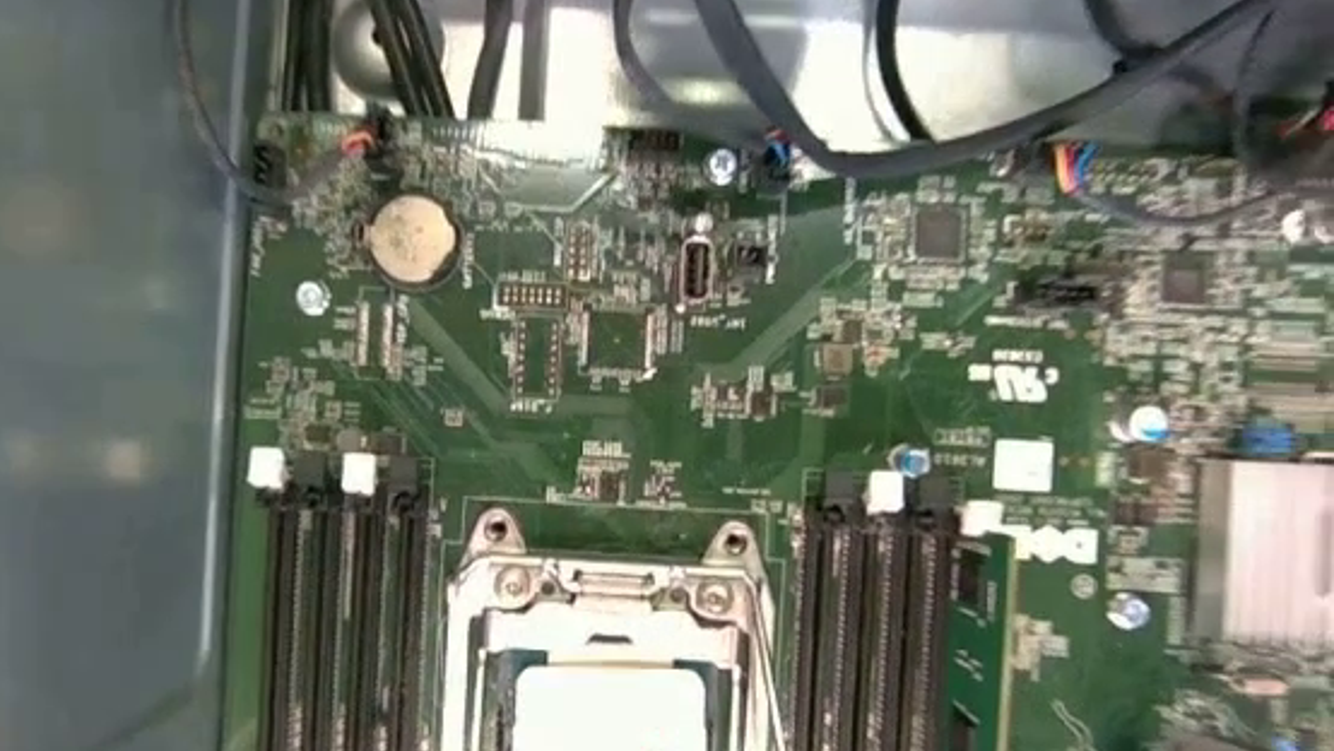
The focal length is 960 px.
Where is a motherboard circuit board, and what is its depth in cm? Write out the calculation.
Pixel: (957, 388)
Opposite edges: (235, 540), (1196, 542)
Apparent size = √((1196 - 235)² + (542 - 540)²) = 961 px
Actual size ≈ 22.7 cm
Depth = focal length · actual size / apparent size = 960 · 22.7 / 961 = 22.7 cm
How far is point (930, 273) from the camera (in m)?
0.225
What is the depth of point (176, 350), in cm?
20.0
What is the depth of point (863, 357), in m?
0.225
